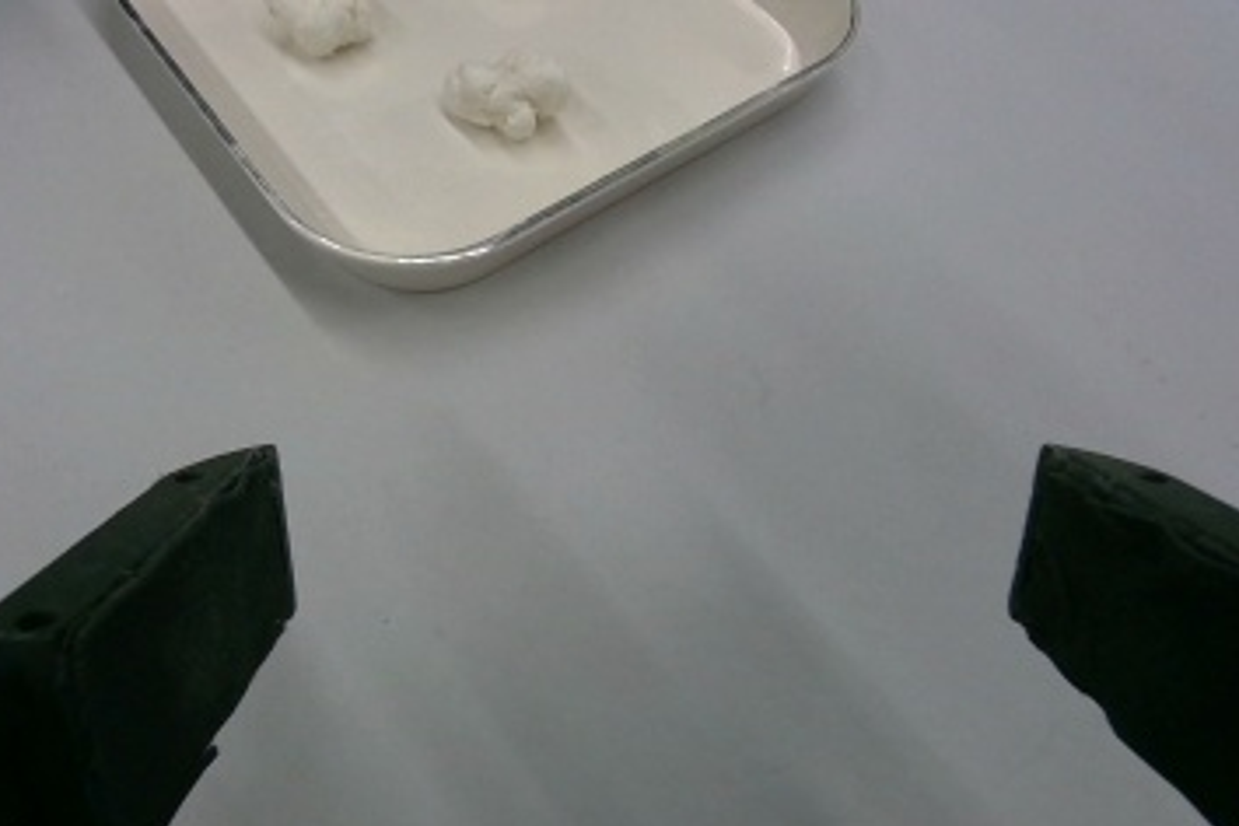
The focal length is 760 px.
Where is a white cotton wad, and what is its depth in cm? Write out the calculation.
Position in the image: (505, 96)
Endpoints: (454, 70), (559, 109)
Apparent size = sqrt((559 - 454)^2 + (109 - 70)^2) = 112 px
Physical size: about 2.5 cm
Distance = focal length * physical size / apparent size = 760 * 2.5 / 112 = 17.0 cm
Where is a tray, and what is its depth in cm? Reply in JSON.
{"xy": [414, 201], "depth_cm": 16.5}
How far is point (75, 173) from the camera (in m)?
0.16
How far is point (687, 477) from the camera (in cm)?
14.5
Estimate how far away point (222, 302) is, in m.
0.15
